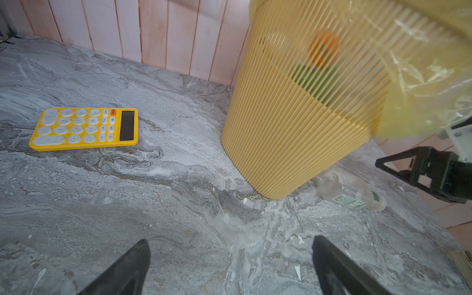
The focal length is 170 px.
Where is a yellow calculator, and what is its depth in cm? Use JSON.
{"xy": [71, 128], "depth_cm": 26.6}
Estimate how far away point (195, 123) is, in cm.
38.3
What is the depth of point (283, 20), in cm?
17.5
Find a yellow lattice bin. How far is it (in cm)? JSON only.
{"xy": [312, 89], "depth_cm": 17.8}
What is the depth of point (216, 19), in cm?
43.2
